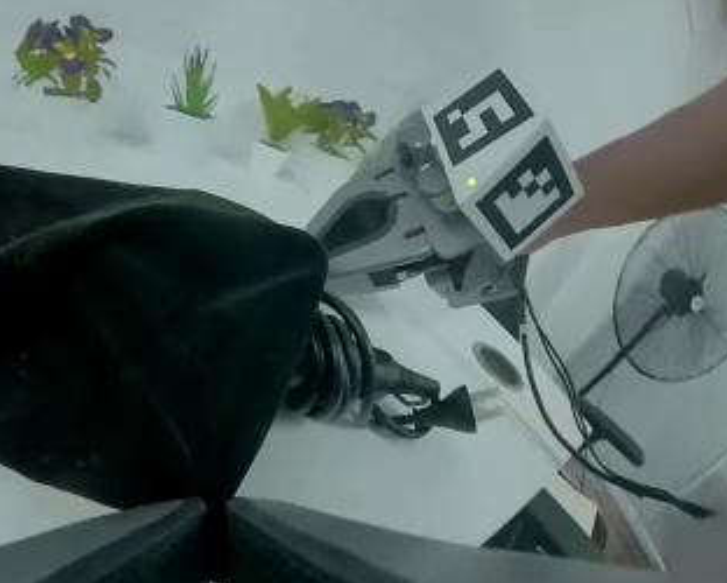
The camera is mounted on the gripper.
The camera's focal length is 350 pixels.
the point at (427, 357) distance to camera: 33.0 cm
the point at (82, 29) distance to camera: 27.3 cm
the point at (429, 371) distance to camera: 31.2 cm
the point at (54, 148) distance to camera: 30.0 cm
